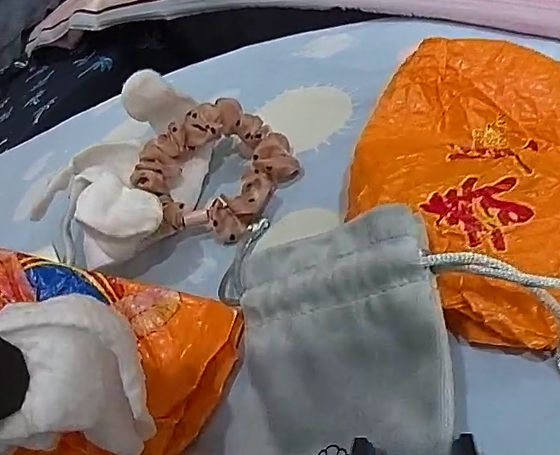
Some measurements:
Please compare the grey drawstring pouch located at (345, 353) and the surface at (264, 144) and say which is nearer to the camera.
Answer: The grey drawstring pouch located at (345, 353).
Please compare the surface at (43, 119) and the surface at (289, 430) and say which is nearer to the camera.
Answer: The surface at (289, 430).
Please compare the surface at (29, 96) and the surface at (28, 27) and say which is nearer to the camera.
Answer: The surface at (29, 96).
